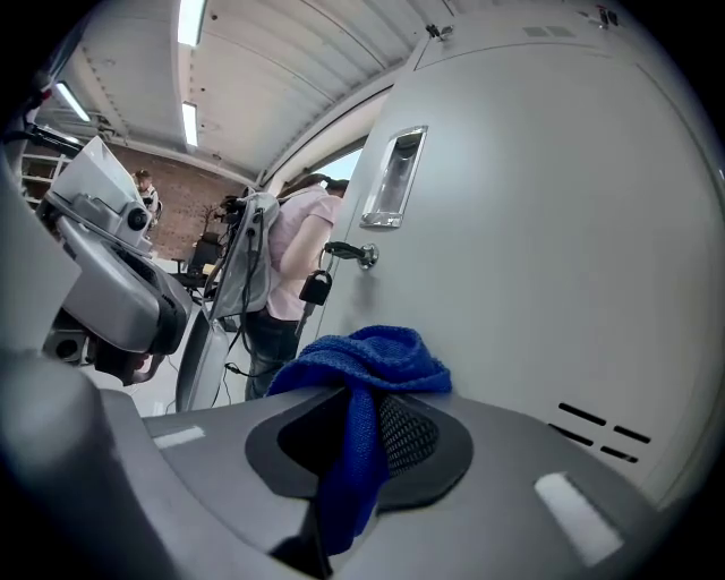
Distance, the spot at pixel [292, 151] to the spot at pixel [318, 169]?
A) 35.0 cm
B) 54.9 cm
B
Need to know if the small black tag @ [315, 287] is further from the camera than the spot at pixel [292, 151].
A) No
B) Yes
A
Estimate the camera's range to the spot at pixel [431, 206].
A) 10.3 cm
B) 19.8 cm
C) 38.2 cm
A
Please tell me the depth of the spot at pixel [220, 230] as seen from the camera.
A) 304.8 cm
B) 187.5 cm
A
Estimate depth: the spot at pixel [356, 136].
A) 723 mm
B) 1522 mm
B
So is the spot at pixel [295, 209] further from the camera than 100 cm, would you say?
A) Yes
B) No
B
